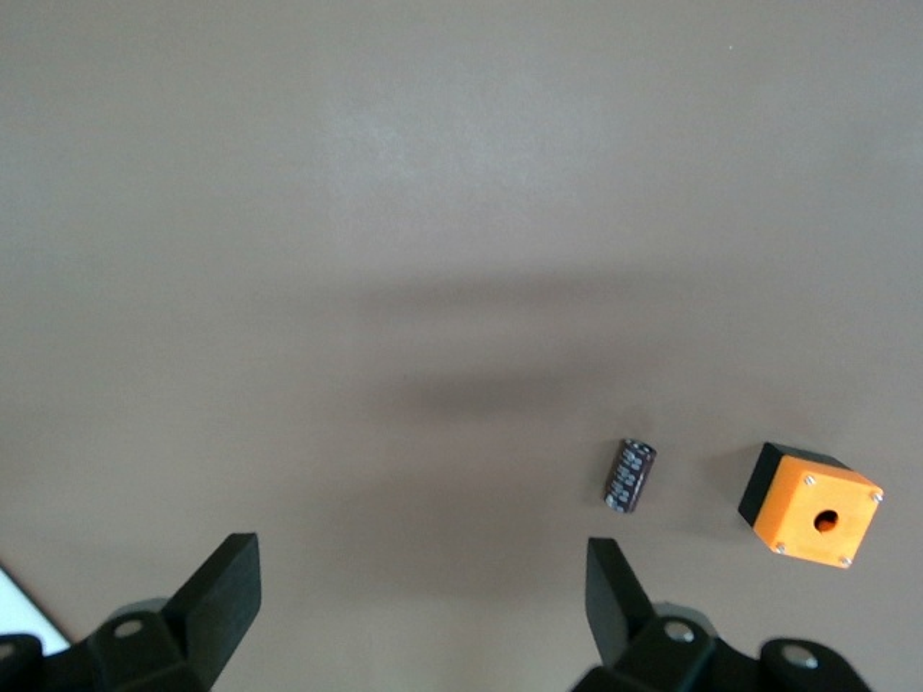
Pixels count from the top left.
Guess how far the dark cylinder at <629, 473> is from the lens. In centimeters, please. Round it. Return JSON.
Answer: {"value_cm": 50}
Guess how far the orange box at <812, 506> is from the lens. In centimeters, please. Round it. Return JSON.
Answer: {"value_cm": 47}
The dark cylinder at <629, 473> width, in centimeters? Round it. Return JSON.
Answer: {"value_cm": 3}
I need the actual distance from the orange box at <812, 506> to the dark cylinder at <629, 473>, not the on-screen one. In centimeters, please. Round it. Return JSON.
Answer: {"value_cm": 15}
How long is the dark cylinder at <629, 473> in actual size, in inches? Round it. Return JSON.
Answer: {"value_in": 3}
